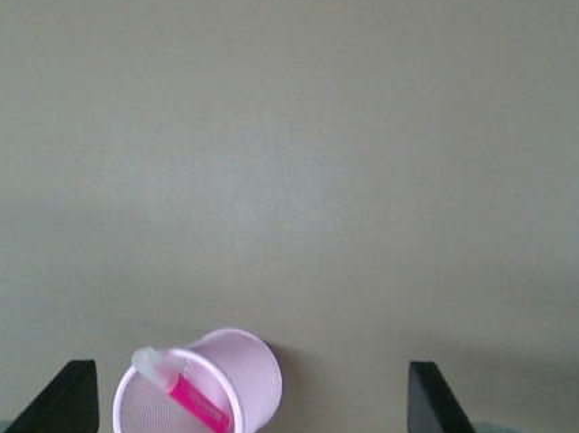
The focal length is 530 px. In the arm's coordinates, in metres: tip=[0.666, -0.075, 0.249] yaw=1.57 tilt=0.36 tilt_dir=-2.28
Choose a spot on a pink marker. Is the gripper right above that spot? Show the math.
Pink marker: pixel (185, 391)
Going straight down, the gripper lands at: (362, 318)
Error right in the picture ~ -0.115 m
Error up in the picture ~ -0.045 m
Picture right, in the arm's axes = (cos(yaw), sin(yaw)) = (cos(1.57), sin(1.57)) = (0.001, 1.000)
Picture up, in the arm's axes = (-sin(yaw), cos(yaw)) = (-1.000, 0.001)
Move = error right * picture right + error up * picture up = -0.115 * (0.001, 1.000) + (-0.045) * (-1.000, 0.001) = (0.045, -0.115) m
Goal = tip + move = (0.666, -0.075) + (0.045, -0.115) = (0.711, -0.190) m
Length of the move = sqrt(0.045**2 + (-0.115)**2) = 0.123 m
Lined up (within 0.02 m)? 0.123 >= 0.02, so no
